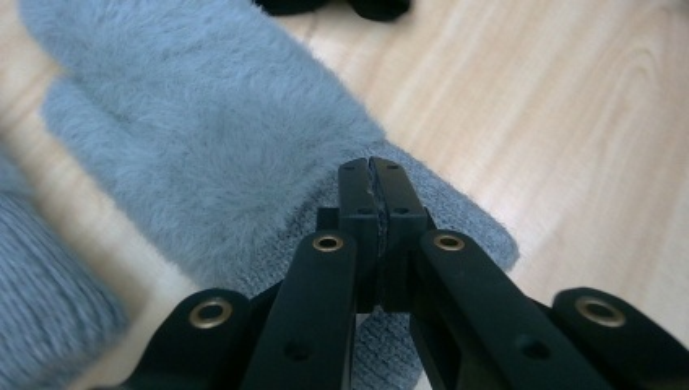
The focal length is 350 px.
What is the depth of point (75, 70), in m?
0.14
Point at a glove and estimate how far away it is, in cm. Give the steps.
Position in the image: (212, 125)
Edge pixels: (159, 251), (324, 69)
Size in the image = √((324 - 159)² + (251 - 69)²) = 246 px
Real size ≈ 9.6 cm
Distance from the camera = focal length · real size / size in the image = 350 · 9.6 / 246 = 13.7 cm
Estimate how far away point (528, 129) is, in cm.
16.1
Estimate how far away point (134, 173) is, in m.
0.12
